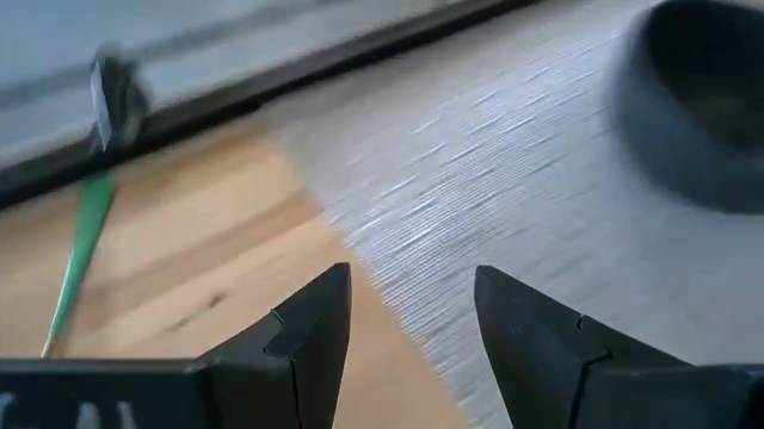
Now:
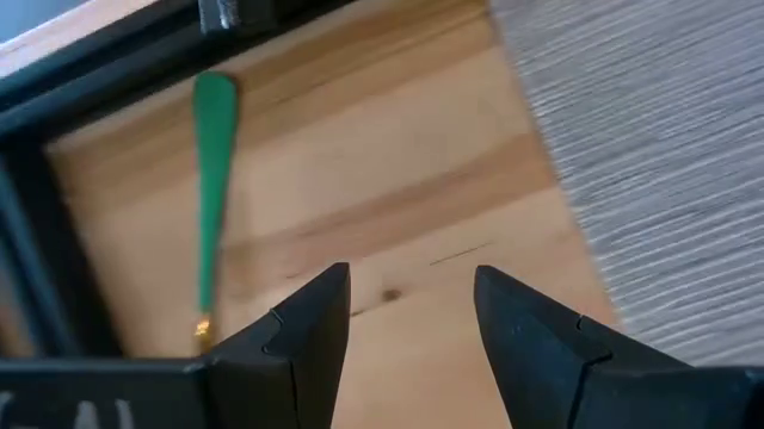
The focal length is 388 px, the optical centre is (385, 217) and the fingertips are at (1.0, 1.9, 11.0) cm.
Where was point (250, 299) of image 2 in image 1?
[104, 325]
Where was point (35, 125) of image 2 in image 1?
out of view
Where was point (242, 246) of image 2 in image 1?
[102, 286]
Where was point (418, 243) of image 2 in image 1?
[232, 265]
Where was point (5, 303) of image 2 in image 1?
out of view
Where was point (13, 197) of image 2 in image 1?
out of view
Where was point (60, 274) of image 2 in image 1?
out of view
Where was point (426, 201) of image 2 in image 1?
[236, 238]
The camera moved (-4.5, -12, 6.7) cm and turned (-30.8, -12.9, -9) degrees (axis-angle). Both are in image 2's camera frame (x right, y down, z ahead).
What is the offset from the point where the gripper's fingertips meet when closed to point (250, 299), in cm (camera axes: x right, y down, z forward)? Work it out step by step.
Match in image 1: (104, 325)
Lens distortion: small
With the camera's turn undone = (104, 325) rotated by (30.8, 12.9, 9) degrees = (220, 76)
Shift in y = 76 - 299 = -223 px
Pixels from centre = 76 - 217 = -141 px
Depth = (focal length * move down - pixels from centre * move ahead) / shift = (388 * (-12) - (-141) * 6.7) / (-223) = (-4656 - (-944.7)) / (-223) = -3711.3 / (-223) = 16.6 cm
Right of the camera = (x - centre x) * depth / focal length = (250 - 385) * 16.6 / 388 = -5.8 cm
Down from the camera = (y - centre y) * depth / focal length = (299 - 217) * 16.6 / 388 = 3.5 cm
From the fingertips = (right, down, depth) - fingertips = (-5.8, 3.5, 16.6) - (1.0, 1.9, 11.0) = (-6.8, 1.6, 5.6) cm
Would closing now pinch that exact spot? no
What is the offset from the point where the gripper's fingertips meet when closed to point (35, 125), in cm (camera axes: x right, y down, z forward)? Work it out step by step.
Match in image 1: out of view, so can't triangulate
Depth by eye: about 16.5 cm
Right of the camera: about -15.1 cm
Down from the camera: about -4.0 cm
From the fingertips = (right, down, depth) - fingertips = (-15.1, -4.0, 16.5) - (1.0, 1.9, 11.0) = (-16.1, -5.9, 5.5) cm
Would closing now pinch that exact spot? no
